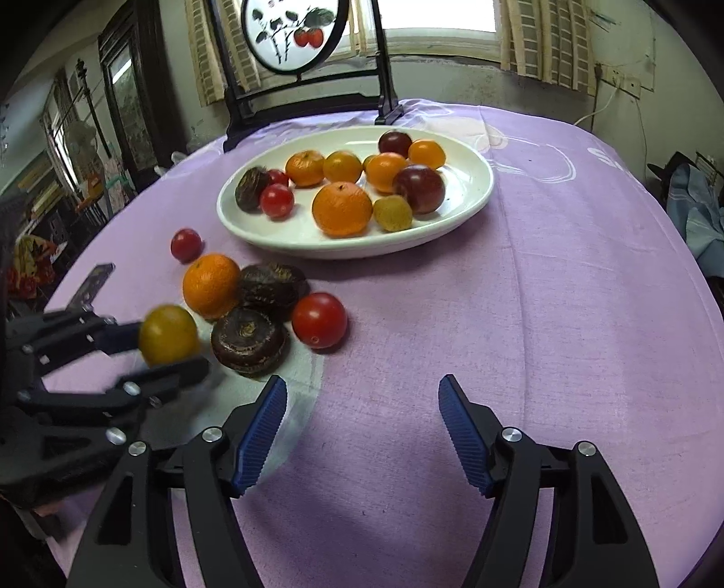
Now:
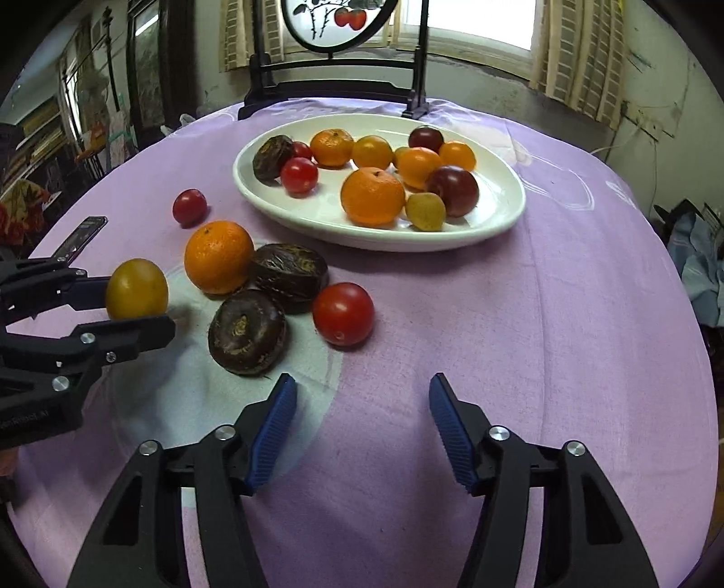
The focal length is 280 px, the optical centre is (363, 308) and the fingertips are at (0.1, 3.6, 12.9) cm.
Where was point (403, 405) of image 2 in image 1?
[379, 396]
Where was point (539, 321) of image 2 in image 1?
[517, 301]
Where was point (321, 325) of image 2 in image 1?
[300, 333]
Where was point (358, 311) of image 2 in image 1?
[330, 316]
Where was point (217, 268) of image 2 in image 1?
[210, 296]
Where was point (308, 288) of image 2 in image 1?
[288, 300]
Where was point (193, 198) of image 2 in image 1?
[187, 237]
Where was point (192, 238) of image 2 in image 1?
[186, 273]
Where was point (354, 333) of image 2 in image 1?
[329, 336]
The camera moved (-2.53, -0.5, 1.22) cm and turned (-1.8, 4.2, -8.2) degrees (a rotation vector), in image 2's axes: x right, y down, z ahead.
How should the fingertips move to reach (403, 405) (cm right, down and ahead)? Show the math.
Same point in image 1: (379, 396)
Lens distortion: small
With the camera's turn undone = (379, 396) rotated by (1.8, -4.2, 8.2) degrees = (347, 386)
Disparity in x = 347 - 403 = -56 px
Pixels from centre = 347 - 363 = -16 px
Depth = (focal length * move right - pixels from centre * move ahead) / disparity = (280 * (-2.53) - (-16) * 1.22) / (-56) = (-708.4 - (-19.52)) / (-56) = -688.88 / (-56) = 12.3 cm
Right of the camera ≈ 1.9 cm
Down from the camera ≈ 4.5 cm
Offset = (right, down, depth) - fingertips = (1.9, 4.5, 12.3) - (0.1, 3.6, 12.9) = (1.8, 0.9, -0.6) cm
If I closed now, would that point be between the fingertips? yes
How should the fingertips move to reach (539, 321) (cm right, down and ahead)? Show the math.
Same point in image 1: (517, 301)
Lens distortion: too large to triangulate
Depth by eye ≈ 14.7 cm
Right of the camera ≈ 10.8 cm
Down from the camera ≈ 0.8 cm
Offset = (right, down, depth) - fingertips = (10.8, 0.8, 14.7) - (0.1, 3.6, 12.9) = (10.7, -2.8, 1.8) cm
If I closed now, would that point be between the fingertips? no
